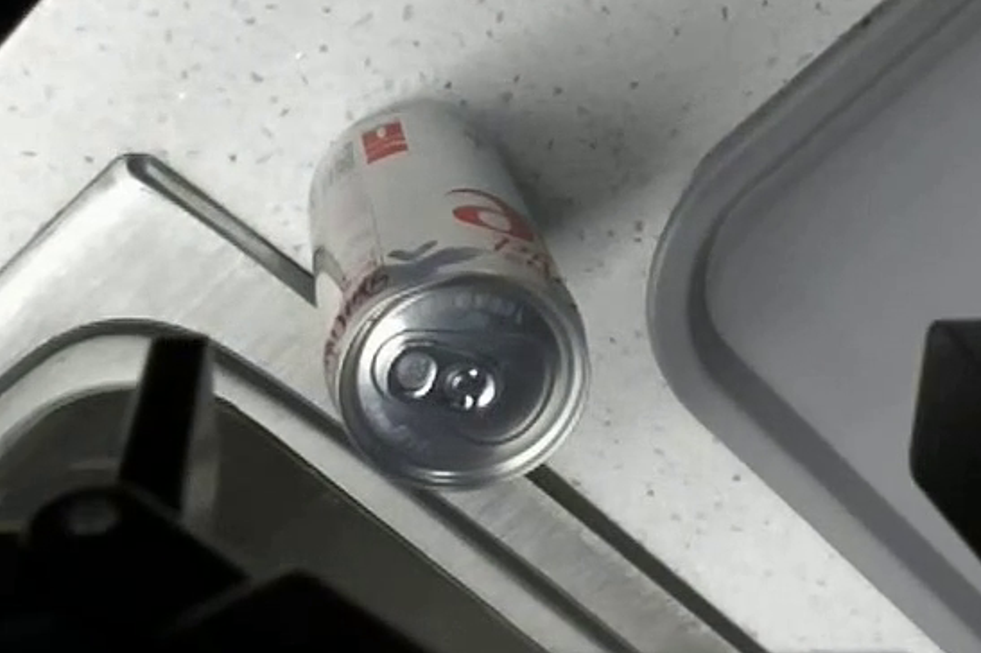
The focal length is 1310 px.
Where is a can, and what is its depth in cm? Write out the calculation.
Location: (456, 339)
Edges: (323, 353), (546, 246)
Size in pixels = sqrt((546 - 323)^2 + (353 - 246)^2) = 247 px
True size ≈ 5.3 cm
Distance = focal length * true size / size in pixels = 1310 * 5.3 / 247 = 28.1 cm
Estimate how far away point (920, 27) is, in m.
0.339
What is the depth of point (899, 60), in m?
0.356
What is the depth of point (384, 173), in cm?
31.6
